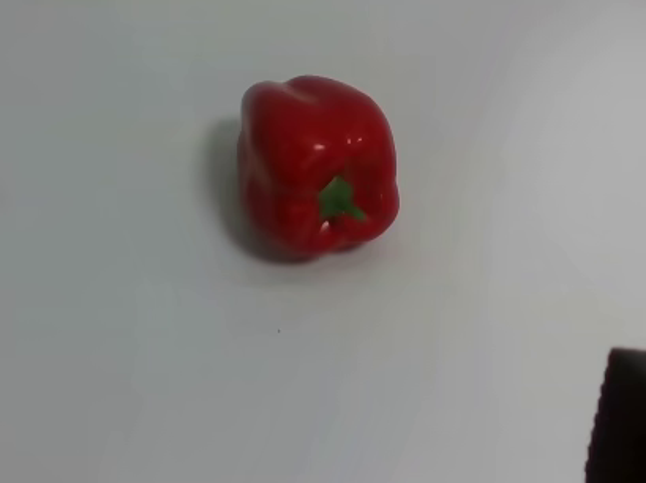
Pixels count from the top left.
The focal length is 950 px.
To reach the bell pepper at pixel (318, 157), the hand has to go right.
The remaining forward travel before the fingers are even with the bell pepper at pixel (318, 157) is 292 mm.
